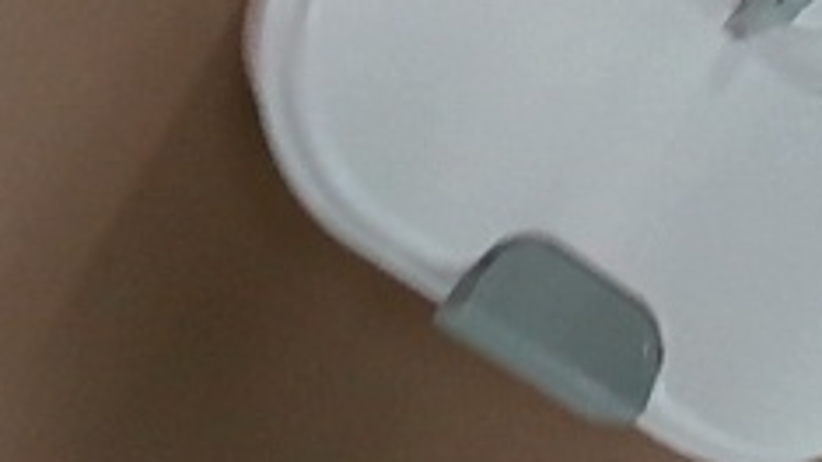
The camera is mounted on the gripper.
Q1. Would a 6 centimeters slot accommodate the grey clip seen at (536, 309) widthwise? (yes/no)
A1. yes

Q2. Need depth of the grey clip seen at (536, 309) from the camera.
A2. 367 millimeters

